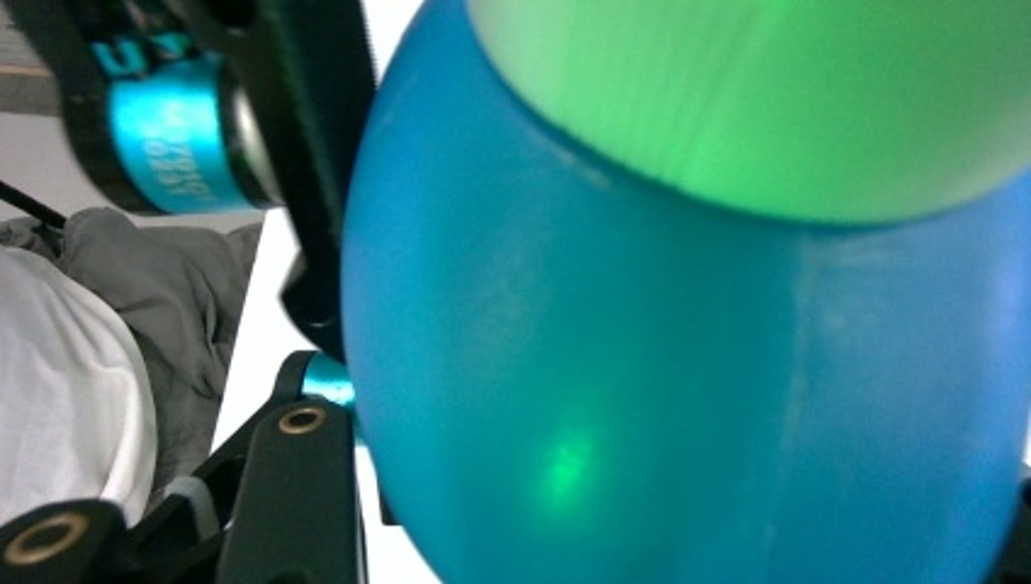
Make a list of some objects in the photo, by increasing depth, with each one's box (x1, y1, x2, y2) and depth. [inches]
- white fabric: [0, 248, 156, 526]; 12.7 in
- gray fabric: [0, 209, 260, 487]; 15.0 in

